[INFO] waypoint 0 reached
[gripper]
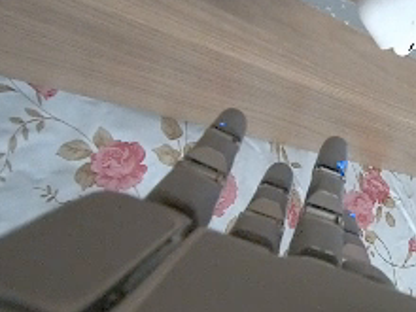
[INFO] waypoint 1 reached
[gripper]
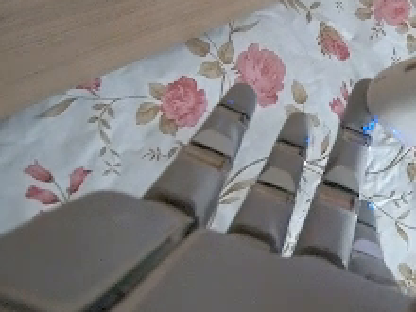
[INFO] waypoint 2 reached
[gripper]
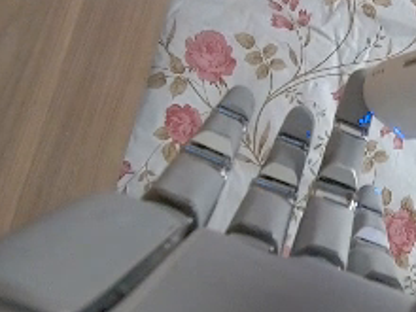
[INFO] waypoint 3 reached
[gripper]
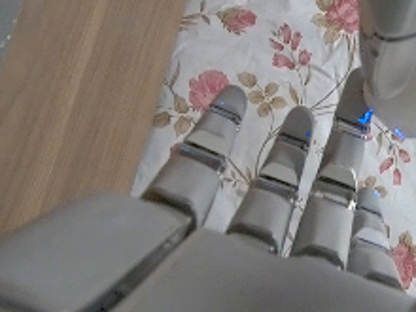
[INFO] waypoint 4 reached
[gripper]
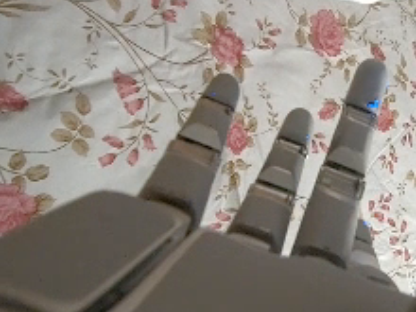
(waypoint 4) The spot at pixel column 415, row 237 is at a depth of 776 mm.
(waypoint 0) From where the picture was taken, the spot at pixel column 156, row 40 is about 310 mm away.
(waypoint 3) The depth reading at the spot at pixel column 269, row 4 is 577 mm.
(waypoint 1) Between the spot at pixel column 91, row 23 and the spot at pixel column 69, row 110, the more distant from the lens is the spot at pixel column 69, row 110.
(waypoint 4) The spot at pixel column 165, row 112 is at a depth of 639 mm.
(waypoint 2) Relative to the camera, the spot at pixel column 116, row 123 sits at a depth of 532 mm.
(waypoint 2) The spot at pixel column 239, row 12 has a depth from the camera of 572 mm.
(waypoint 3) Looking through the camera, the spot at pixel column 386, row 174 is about 539 mm away.
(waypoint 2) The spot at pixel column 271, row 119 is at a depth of 562 mm.
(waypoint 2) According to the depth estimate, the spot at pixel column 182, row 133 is 584 mm from the camera.
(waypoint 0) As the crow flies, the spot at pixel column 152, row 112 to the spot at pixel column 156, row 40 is 156 mm.
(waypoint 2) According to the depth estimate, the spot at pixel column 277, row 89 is 562 mm from the camera.
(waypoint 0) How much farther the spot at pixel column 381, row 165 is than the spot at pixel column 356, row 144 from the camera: 80 mm.
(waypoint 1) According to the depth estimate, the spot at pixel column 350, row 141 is 150 mm from the camera.
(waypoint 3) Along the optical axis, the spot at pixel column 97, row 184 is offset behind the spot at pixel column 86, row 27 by 92 mm.
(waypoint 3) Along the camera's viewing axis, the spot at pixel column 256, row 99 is 580 mm out.
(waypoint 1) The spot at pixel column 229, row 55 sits 495 mm from the camera.
